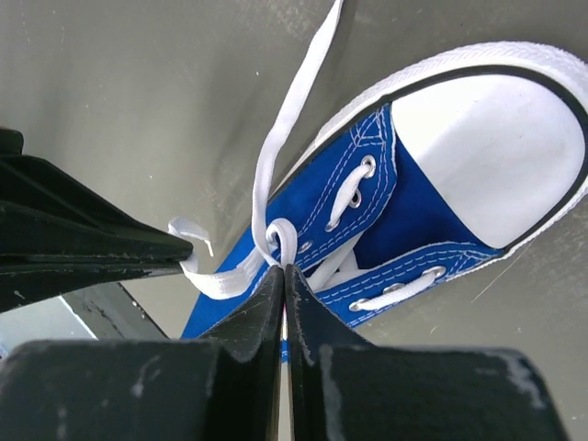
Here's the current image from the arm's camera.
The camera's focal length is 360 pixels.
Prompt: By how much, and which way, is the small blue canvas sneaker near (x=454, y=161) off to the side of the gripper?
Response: Right: 6.1 cm.

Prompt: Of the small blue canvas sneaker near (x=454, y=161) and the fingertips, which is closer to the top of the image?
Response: The small blue canvas sneaker near (x=454, y=161).

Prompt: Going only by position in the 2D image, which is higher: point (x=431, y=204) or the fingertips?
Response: Point (x=431, y=204).

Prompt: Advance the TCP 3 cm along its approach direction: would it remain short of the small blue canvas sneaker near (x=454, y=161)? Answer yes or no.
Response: No.

